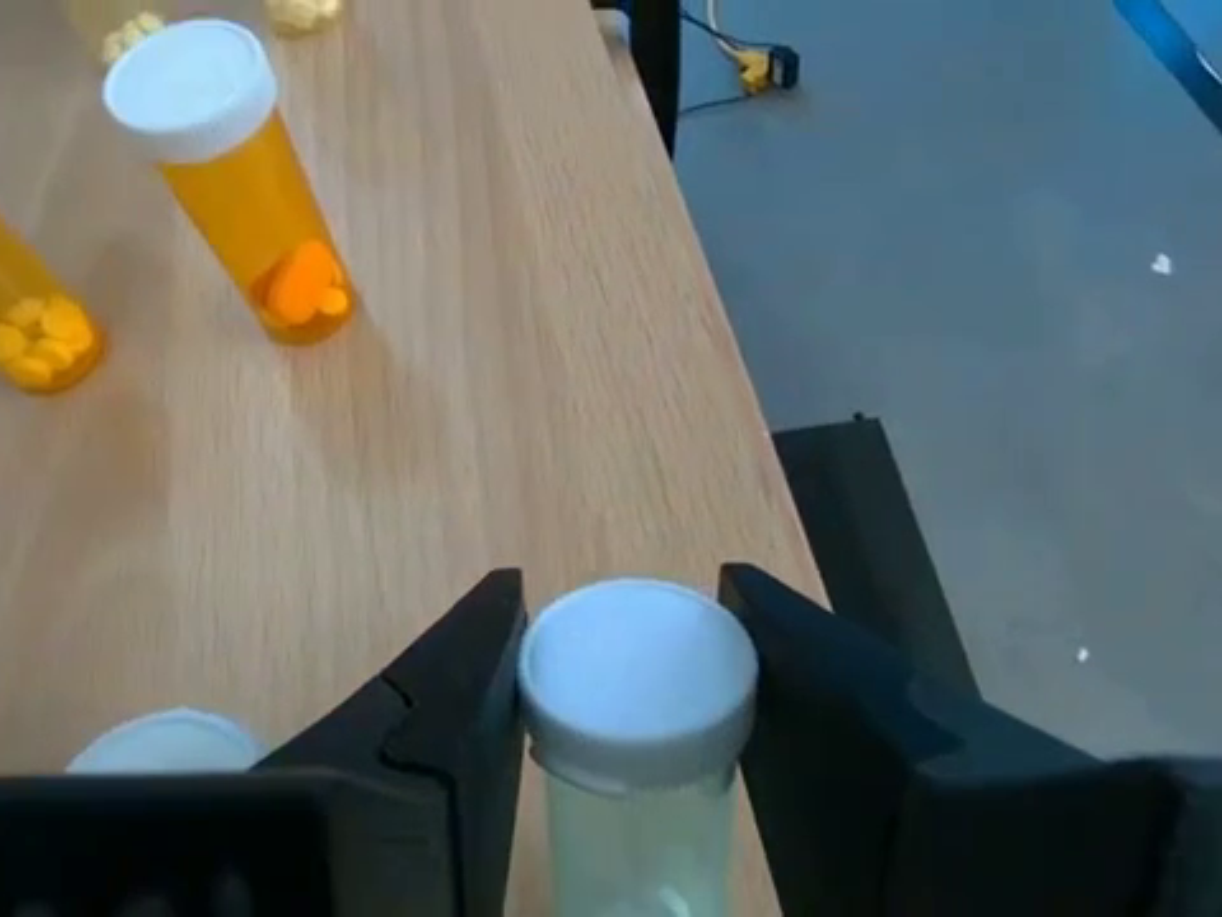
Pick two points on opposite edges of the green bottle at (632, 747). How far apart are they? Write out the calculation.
Actual size ≈ 2.2 cm
Edge pixels: (530, 747), (744, 747)
Size in the image = 744 − 530 = 214 px
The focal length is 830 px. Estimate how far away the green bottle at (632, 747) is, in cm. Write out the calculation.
Depth = focal length × actual size / size in the image = 830 × 2.2 / 214 = 8.5 cm
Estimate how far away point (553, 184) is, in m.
0.198
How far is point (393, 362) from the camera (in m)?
0.179
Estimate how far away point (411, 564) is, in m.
0.158
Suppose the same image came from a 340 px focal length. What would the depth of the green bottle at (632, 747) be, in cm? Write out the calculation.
Depth = focal length × actual size / size in the image = 340 × 2.2 / 214 = 3.5 cm
